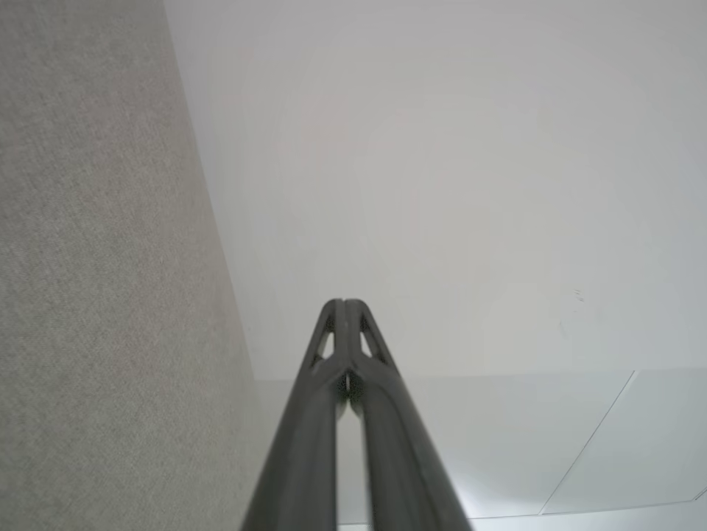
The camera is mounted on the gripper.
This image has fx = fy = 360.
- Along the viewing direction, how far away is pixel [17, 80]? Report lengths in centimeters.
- ~15.3 centimeters
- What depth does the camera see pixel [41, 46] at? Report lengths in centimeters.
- ~16.5 centimeters
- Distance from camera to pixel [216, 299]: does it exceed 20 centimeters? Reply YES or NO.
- YES
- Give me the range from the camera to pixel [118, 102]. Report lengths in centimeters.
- ~22.7 centimeters
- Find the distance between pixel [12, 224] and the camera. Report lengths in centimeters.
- ~15.2 centimeters
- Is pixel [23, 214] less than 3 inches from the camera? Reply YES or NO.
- NO
